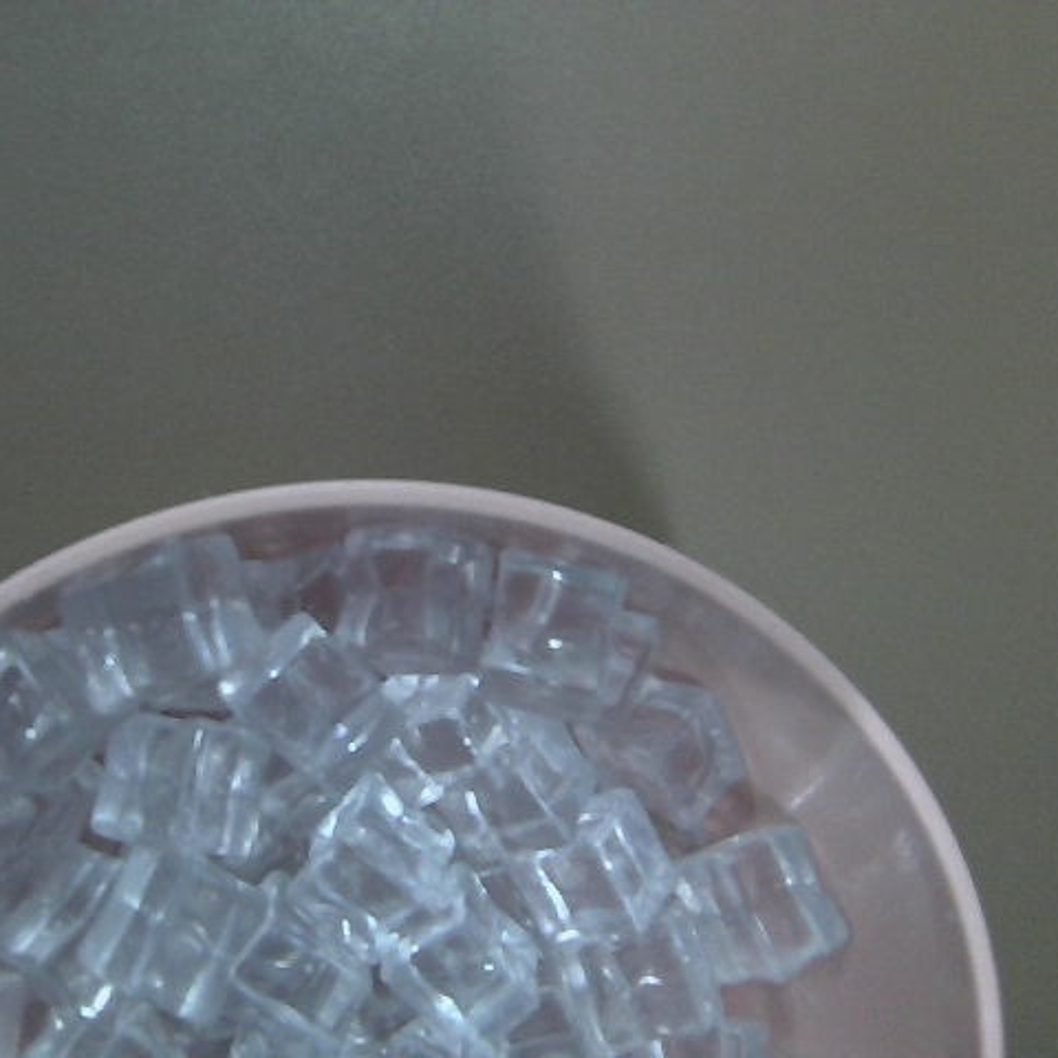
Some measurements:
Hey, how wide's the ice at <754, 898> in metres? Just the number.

0.025

